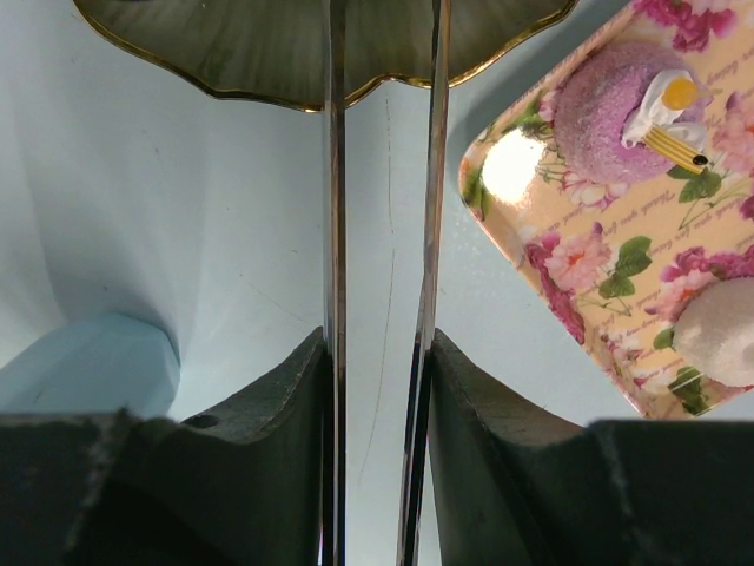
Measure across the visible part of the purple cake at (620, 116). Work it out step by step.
Real span ≈ 5.5 cm
Edge pixels: (602, 181), (641, 43)
Apparent span = √((641 - 602)² + (181 - 43)²) = 143 px
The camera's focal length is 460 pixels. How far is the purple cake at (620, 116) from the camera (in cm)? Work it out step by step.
Depth = focal length × real span / apparent span = 460 × 5.5 / 143 = 17.7 cm
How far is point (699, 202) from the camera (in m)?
0.217
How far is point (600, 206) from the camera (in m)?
0.220
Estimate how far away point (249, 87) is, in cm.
16.7
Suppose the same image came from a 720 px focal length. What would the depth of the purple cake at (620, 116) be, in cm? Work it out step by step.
Depth = focal length × real span / apparent span = 720 × 5.5 / 143 = 27.7 cm
